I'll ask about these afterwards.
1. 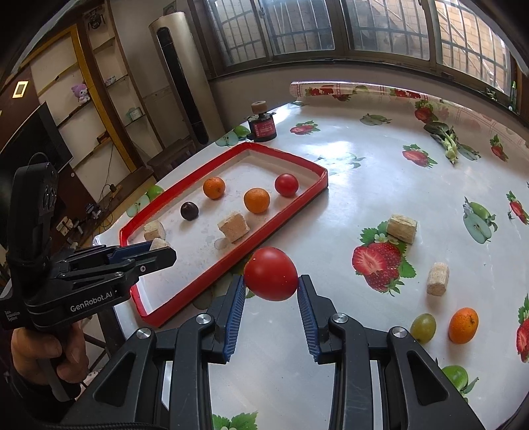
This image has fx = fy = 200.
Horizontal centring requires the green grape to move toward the left.
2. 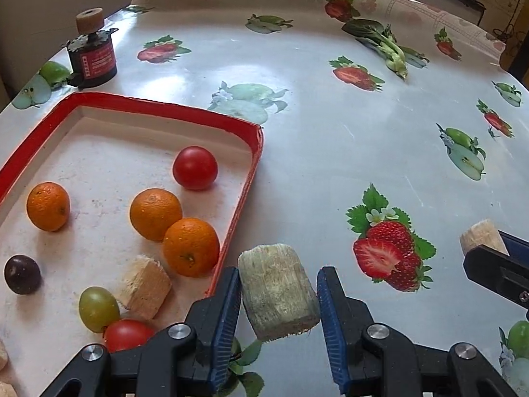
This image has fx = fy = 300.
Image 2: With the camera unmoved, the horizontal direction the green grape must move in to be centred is right.
